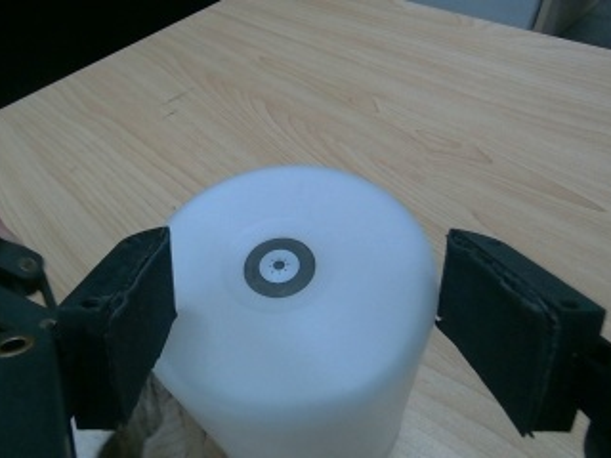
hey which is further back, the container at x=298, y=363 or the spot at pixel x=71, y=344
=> I think the container at x=298, y=363.
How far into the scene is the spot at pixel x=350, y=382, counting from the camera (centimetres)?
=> I'd say 10.0 centimetres.
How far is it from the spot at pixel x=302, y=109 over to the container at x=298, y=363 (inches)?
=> roughly 11.5 inches
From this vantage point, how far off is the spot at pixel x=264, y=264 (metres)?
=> Looks like 0.101 metres.
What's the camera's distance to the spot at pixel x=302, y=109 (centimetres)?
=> Close to 36.0 centimetres.
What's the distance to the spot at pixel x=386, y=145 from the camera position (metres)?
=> 0.319 metres, roughly.
